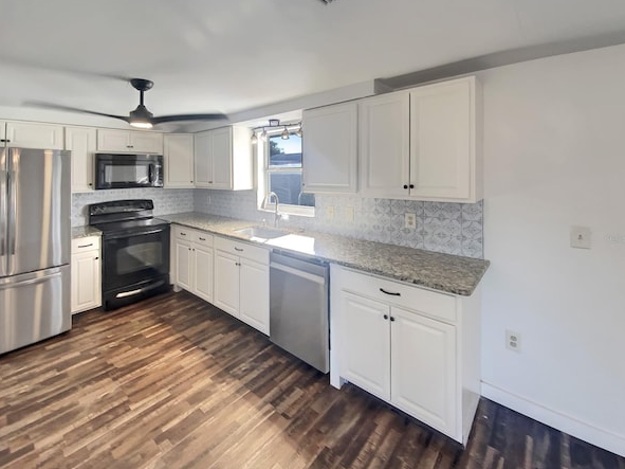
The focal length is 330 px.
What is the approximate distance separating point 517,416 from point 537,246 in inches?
42.6

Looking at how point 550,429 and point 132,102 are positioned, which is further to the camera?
point 132,102

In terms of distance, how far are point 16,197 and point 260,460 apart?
2.72m

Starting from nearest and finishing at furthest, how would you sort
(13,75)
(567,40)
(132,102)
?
(567,40) < (13,75) < (132,102)

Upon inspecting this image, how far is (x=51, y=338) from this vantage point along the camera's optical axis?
2936 millimetres

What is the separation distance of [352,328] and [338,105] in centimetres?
163

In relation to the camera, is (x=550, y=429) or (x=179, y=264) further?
(x=179, y=264)

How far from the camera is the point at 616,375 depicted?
1.79 meters

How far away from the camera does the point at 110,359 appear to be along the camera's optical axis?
8.67 ft

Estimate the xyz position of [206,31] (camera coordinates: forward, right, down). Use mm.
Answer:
(1552, -502, -960)

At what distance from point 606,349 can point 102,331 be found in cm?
387

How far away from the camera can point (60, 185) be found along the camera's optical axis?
9.23ft

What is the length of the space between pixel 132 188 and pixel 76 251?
0.99m

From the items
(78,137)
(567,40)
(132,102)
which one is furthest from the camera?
(78,137)

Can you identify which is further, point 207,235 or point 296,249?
point 207,235

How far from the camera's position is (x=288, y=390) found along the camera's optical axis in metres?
2.30

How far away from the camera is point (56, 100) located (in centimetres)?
272

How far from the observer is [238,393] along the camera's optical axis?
7.40 feet

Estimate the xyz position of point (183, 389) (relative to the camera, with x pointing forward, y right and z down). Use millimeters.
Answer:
(2295, -919, 1099)

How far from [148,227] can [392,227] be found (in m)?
2.77

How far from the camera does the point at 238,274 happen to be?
3.09 m

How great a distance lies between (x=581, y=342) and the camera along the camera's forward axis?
6.16 ft

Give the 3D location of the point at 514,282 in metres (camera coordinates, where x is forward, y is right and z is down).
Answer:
(2.07, 1.27, 0.30)
